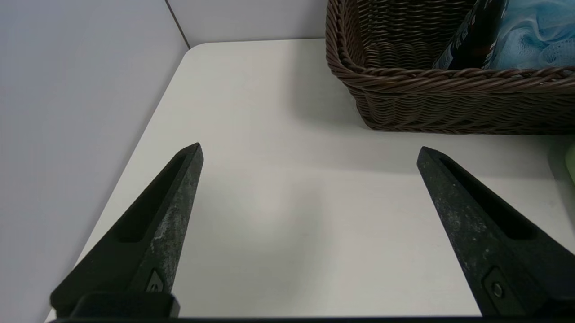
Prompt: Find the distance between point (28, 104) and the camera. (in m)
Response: 0.226

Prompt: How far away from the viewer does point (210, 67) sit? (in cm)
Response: 40.4

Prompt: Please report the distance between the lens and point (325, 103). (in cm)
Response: 33.1

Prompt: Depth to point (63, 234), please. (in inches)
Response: 10.2

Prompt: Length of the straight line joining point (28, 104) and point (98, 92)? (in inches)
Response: 2.8

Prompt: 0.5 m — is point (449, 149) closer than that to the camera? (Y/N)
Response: Y

